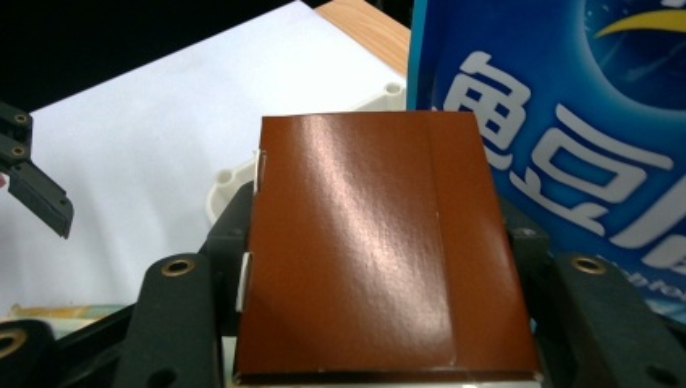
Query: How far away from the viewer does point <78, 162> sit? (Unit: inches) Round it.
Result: About 14 in
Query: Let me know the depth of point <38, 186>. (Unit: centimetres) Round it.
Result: About 18 cm
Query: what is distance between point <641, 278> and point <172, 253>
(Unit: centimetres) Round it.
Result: About 29 cm
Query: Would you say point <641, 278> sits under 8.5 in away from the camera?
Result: Yes
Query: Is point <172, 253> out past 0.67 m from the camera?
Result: No
